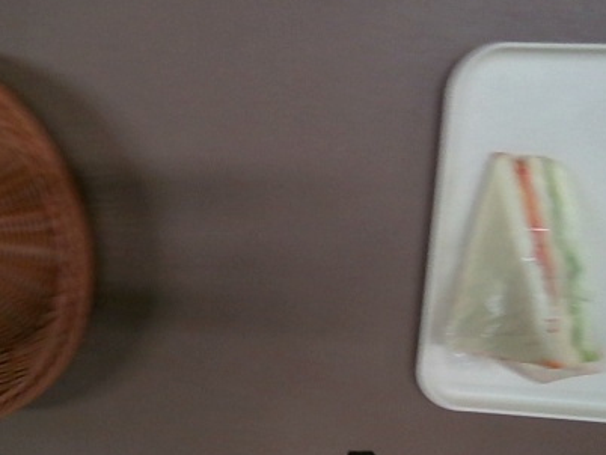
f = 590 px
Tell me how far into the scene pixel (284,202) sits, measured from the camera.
439 millimetres
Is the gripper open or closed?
Can't tell; the gripper isn't clearly visible.
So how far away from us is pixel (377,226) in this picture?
438 millimetres
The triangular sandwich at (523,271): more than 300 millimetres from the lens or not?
yes
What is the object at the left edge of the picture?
It is a brown woven basket, only partly in view.
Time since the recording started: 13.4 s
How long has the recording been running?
13.4 seconds
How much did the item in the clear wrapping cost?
The photo doesn't show its price, so I can't tell.
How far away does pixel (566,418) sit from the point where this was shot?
457 millimetres
